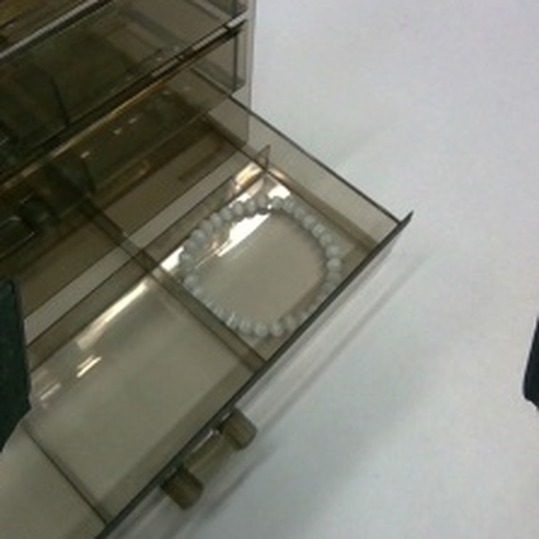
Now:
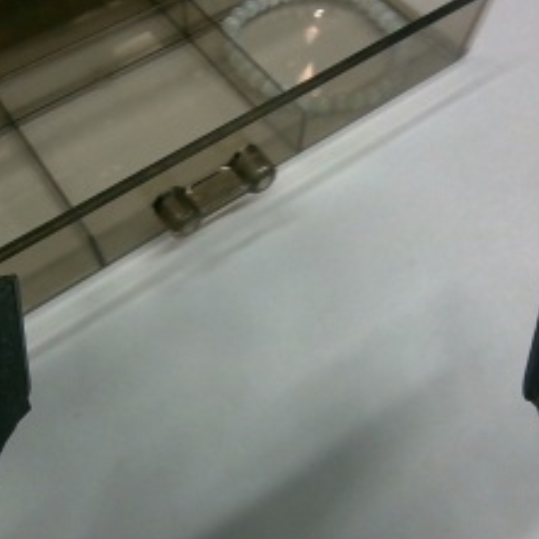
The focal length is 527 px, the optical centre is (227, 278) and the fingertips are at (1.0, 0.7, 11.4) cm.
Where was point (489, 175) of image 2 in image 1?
[425, 374]
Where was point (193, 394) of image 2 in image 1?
out of view
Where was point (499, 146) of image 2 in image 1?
[428, 343]
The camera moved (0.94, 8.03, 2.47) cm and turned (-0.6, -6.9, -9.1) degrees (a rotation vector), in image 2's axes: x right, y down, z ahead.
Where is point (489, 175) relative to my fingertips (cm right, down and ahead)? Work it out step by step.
Same point in image 1: (425, 374)
Lens distortion: small
With the camera's turn undone = (425, 374) rotated by (0.6, 6.9, 9.1) degrees = (482, 410)
Disparity in y = 410 - 175 = 235 px
Pixels from centre = 410 - 278 = 132 px
Depth = (focal length × move down - pixels from centre × move ahead) / disparity = (527 × 8.03 - 132 × 2.47) / 235 = (4231.81 - 326.04) / 235 = 3905.77 / 235 = 16.6 cm
Right of the camera = (x - centre x) × depth / focal length = (489 - 227) × 16.6 / 527 = 8.3 cm
Down from the camera = (y - centre y) × depth / focal length = (175 - 278) × 16.6 / 527 = -3.2 cm
Offset = (right, down, depth) - fingertips = (8.3, -3.2, 16.6) - (1.0, 0.7, 11.4) = (7.3, -3.9, 5.2) cm
Between the fingers? no
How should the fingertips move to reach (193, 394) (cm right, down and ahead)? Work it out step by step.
Same point in image 1: out of view, so can't triangulate
Estimated depth ≈ 13.5 cm
Right of the camera = (x - centre x) × depth / focal length = (193 - 227) × 13.5 / 527 = -0.9 cm
Down from the camera = (y - centre y) × depth / focal length = (394 - 278) × 13.5 / 527 = 3.0 cm
Offset = (right, down, depth) - fingertips = (-0.9, 3.0, 13.5) - (1.0, 0.7, 11.4) = (-1.9, 2.3, 2.1) cm
Between the fingers? no
